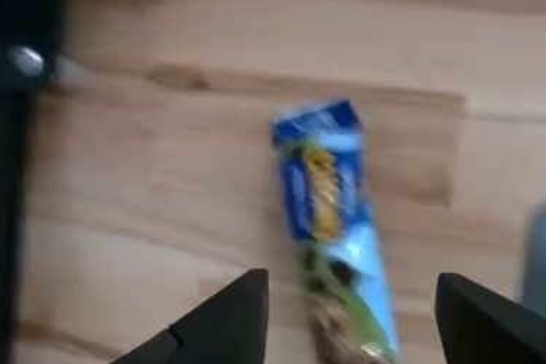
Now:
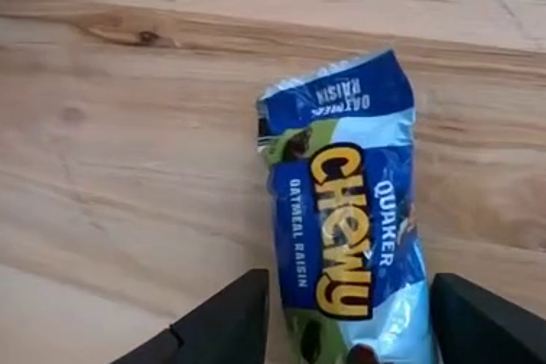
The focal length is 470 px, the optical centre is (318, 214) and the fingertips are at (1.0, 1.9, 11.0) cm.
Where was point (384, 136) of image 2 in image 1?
[348, 146]
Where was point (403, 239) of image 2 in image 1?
[359, 200]
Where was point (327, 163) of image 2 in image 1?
[316, 161]
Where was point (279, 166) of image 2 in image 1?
[287, 164]
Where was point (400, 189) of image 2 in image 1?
[357, 174]
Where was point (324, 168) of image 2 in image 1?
[314, 164]
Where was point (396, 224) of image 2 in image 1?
[355, 193]
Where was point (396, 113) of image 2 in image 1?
[354, 132]
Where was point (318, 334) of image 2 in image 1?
[314, 257]
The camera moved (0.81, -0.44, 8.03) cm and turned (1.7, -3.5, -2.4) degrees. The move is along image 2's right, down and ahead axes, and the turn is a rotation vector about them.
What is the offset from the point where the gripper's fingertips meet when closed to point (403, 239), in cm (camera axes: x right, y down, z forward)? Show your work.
Same point in image 1: (359, 200)
Lens distortion: small
Corrected for the turn = (359, 200) rotated by (-1.7, 3.5, 2.4) degrees = (388, 216)
Shift in y = 216 - 239 = -23 px
Pixels from centre = 216 - 214 = 2 px
Depth = (focal length × move down - pixels from centre × move ahead) / shift = (470 × (-0.44) - 2 × 8.03) / (-23) = (-206.8 - 16.06) / (-23) = -222.86 / (-23) = 9.7 cm
Right of the camera = (x - centre x) × depth / focal length = (403 - 318) × 9.7 / 470 = 1.8 cm
Down from the camera = (y - centre y) × depth / focal length = (239 - 214) × 9.7 / 470 = 0.5 cm
Offset = (right, down, depth) - fingertips = (1.8, 0.5, 9.7) - (1.0, 1.9, 11.0) = (0.8, -1.4, -1.3) cm
If I closed now, would that point be between the fingertips? maybe
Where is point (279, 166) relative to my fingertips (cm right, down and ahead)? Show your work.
Same point in image 1: (287, 164)
Lens distortion: small
Corrected for the turn = (287, 164) rotated by (-1.7, 3.5, 2.4) degrees = (318, 178)
Shift in x = 318 - 279 = 39 px
Pixels from centre = 318 - 318 = 0 px
Depth = (focal length × move right - pixels from centre × move ahead) / shift = (470 × 0.81 - 0 × 8.03) / 39 = (380.7 - 0) / 39 = 380.7 / 39 = 9.8 cm
Right of the camera = (x - centre x) × depth / focal length = (279 - 318) × 9.8 / 470 = -0.8 cm
Down from the camera = (y - centre y) × depth / focal length = (166 - 214) × 9.8 / 470 = -1.0 cm
Offset = (right, down, depth) - fingertips = (-0.8, -1.0, 9.8) - (1.0, 1.9, 11.0) = (-1.8, -2.9, -1.2) cm
If I closed now, would that point be between the fingertips? no
